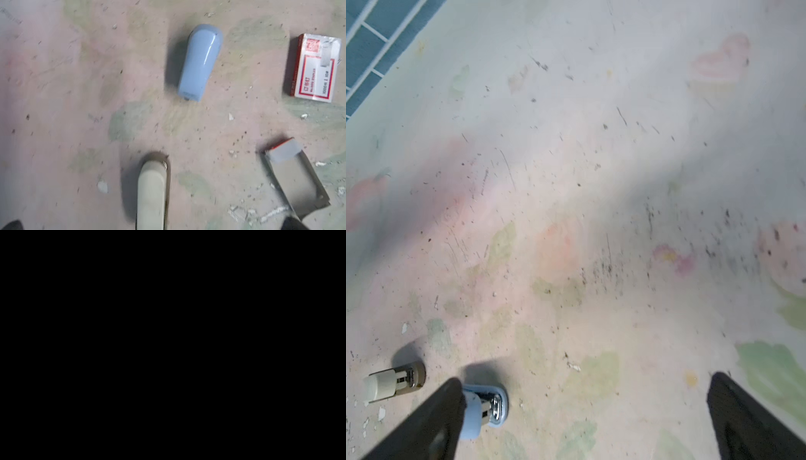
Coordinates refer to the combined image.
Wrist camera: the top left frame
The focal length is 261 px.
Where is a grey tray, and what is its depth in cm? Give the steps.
Position in the image: (296, 179)
Edges: (280, 187), (313, 169)
Apparent size = √((313 − 280)² + (187 − 169)²) = 38 px
Physical size ≈ 3.2 cm
Distance = focal length × physical size / apparent size = 261 × 3.2 / 38 = 22.0 cm
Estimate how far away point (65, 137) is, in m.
0.26
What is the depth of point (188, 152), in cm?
24.5
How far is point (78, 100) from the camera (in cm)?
25.9
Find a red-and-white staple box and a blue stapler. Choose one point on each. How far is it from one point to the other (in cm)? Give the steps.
Red-and-white staple box: at (316, 67), depth ≈ 22.0 cm
Blue stapler: at (199, 63), depth ≈ 21.4 cm
Gap in the image plane ≈ 9.9 cm
Depth gap = 22.0 − 21.4 = 0.6 cm
Total distance = √(gap in the image plane² + depth gap²) = √(9.9² + 0.6²) = 9.9 cm
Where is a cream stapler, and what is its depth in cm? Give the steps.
Position in the image: (153, 194)
Edges: (137, 194), (169, 195)
Apparent size = √((169 − 137)² + (195 − 194)²) = 32 px
Physical size ≈ 2.7 cm
Distance = focal length × physical size / apparent size = 261 × 2.7 / 32 = 22.0 cm
